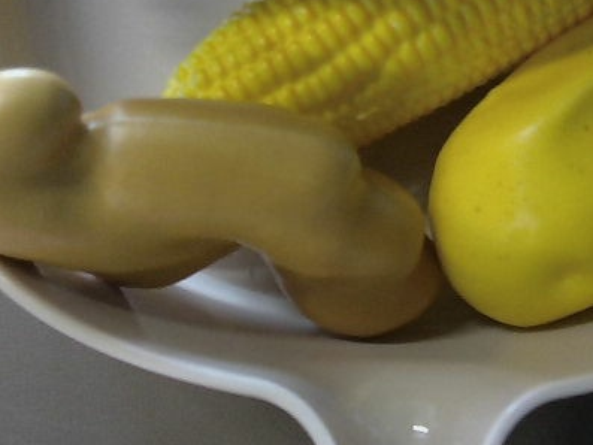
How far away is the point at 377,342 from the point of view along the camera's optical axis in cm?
16.1

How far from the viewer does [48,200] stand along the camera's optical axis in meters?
0.121

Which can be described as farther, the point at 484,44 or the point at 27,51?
the point at 27,51

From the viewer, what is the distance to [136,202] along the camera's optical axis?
0.405 ft

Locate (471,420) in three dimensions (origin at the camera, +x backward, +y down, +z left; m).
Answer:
(-0.122, 0.036, -0.031)

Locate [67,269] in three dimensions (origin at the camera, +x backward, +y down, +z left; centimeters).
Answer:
(-13.5, 0.9, 4.3)

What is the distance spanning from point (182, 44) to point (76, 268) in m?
0.086

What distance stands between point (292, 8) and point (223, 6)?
0.173ft

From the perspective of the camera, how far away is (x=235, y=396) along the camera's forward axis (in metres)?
0.187

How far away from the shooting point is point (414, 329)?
0.543 feet

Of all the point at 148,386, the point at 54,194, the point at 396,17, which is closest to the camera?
the point at 54,194

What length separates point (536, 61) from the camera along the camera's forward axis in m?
0.151

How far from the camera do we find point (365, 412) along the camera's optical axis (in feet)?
0.420

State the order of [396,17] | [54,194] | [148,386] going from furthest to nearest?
[148,386] > [396,17] > [54,194]

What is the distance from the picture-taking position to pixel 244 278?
7.15 inches

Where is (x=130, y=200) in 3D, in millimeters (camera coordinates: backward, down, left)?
(-123, -4, 29)

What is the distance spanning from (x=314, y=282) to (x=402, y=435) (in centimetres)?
3.6

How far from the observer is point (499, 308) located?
0.500 feet

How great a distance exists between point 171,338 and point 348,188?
0.047 m

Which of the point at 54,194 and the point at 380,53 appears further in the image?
the point at 380,53

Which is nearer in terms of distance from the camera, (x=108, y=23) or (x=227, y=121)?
(x=227, y=121)

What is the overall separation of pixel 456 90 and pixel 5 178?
0.319ft

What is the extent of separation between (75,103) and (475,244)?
83mm
